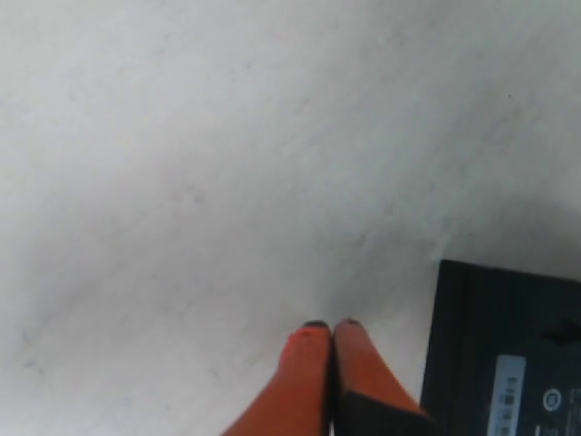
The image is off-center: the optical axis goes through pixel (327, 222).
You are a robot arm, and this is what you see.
- What translation, in millimeters, carries the fingertip point onto the white label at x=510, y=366? Express it along the camera axes: x right, y down, z forward.
= (45, 5, 10)
